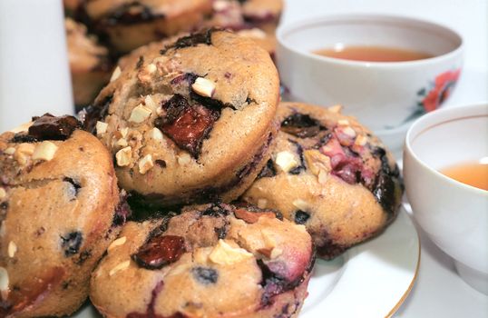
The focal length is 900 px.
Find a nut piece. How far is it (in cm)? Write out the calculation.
Pixel: (228, 253)
Edge pixels: (210, 253), (252, 255)
Size in pixels = sqrt((252 - 210)^2 + (255 - 253)^2) = 42 px
Actual size: about 1.5 cm
Distance from the camera = focal length * actual size / size in pixels = 900 * 1.5 / 42 = 32.1 cm
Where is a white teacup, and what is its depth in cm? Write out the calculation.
Pixel: (371, 80)
Edge pixels: (277, 56), (456, 78)
Size in pixels = sqrt((456 - 277)^2 + (78 - 56)^2) = 180 px
Actual size: about 8.9 cm
Distance from the camera = focal length * actual size / size in pixels = 900 * 8.9 / 180 = 44.5 cm
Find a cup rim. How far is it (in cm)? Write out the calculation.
Pixel: (370, 17)
Edge pixels: (276, 34), (463, 44)
Size in pixels = sqrt((463 - 276)^2 + (44 - 34)^2) = 187 px
Actual size: about 10.0 cm
Distance from the camera = focal length * actual size / size in pixels = 900 * 10.0 / 187 = 48.1 cm
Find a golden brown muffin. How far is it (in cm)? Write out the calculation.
Pixel: (190, 119)
Edge pixels: (116, 161), (276, 70)
Size in pixels = sqrt((276 - 116)^2 + (161 - 70)^2) = 184 px
Actual size: about 7.3 cm
Distance from the camera = focal length * actual size / size in pixels = 900 * 7.3 / 184 = 35.7 cm
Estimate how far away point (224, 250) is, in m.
0.325
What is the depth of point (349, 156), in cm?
37.6
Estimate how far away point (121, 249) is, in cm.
33.7
